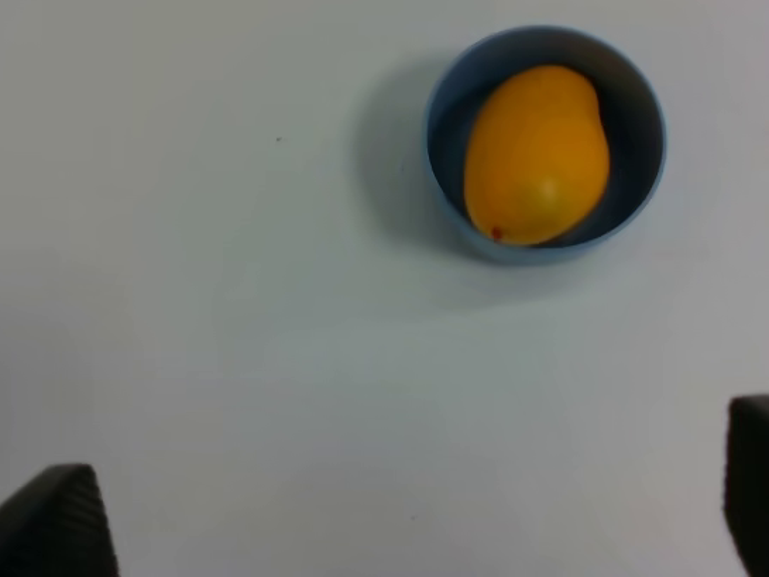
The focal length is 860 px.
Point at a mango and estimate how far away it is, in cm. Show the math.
Position in the image: (536, 171)
Edges: (467, 155), (608, 155)
Apparent span = 608 − 467 = 141 px
Actual span ≈ 6.3 cm
Depth = focal length × actual span ÷ apparent span = 860 × 6.3 ÷ 141 = 38.4 cm
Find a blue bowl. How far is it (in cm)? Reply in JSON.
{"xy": [631, 110], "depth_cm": 42.0}
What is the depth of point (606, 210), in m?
0.432
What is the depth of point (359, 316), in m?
0.429
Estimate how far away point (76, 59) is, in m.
0.468
